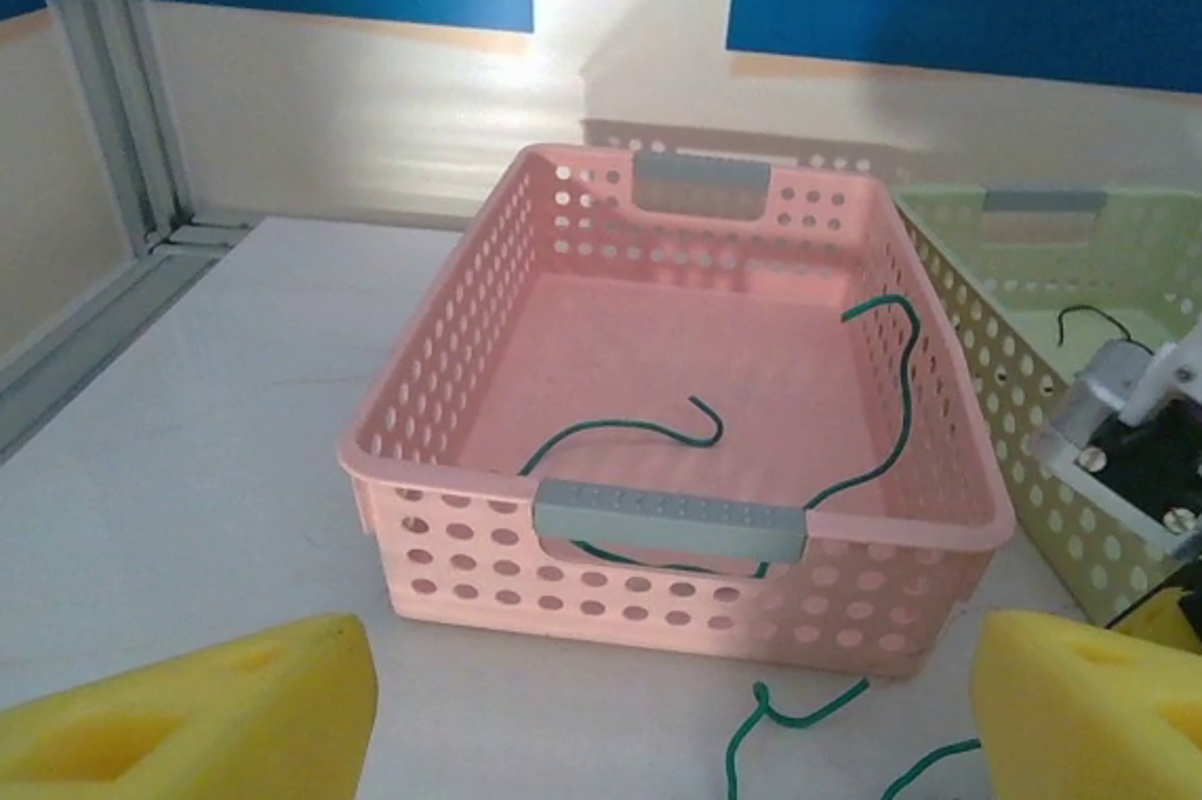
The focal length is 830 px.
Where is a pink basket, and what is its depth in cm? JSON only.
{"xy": [619, 283], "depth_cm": 51.0}
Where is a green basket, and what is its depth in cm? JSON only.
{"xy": [1011, 257], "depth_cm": 49.8}
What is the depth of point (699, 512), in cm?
23.9
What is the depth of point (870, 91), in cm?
53.8
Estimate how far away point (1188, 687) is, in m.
0.072
